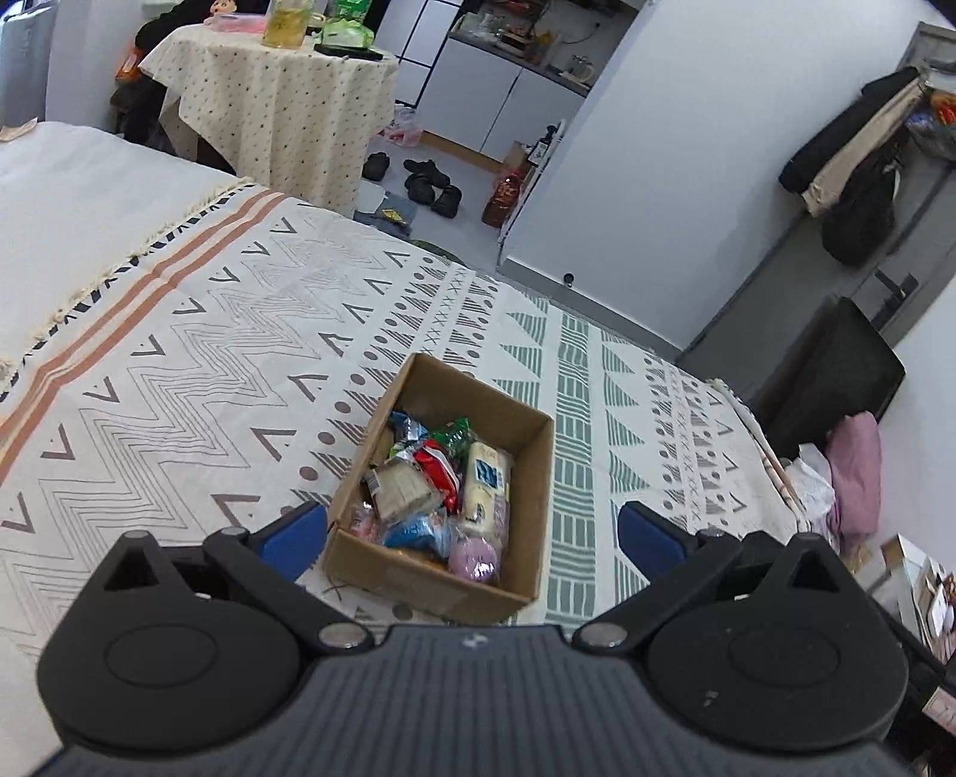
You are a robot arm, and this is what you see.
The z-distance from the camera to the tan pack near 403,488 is 13.9 inches.
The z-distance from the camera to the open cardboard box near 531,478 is 15.7 inches.
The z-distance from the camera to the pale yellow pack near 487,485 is 15.4 inches.
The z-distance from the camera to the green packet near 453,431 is 16.7 inches.
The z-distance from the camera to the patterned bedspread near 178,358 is 15.6 inches.
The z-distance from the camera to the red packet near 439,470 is 15.0 inches.
